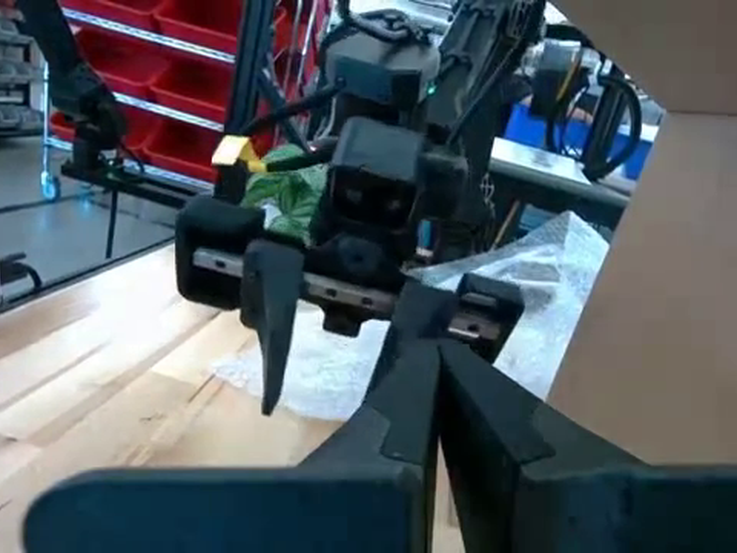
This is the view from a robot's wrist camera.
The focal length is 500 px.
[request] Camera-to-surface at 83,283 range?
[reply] about 54.1 centimetres
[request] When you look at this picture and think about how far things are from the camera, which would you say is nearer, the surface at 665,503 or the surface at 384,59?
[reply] the surface at 665,503
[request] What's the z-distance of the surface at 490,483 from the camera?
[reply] about 6.8 centimetres
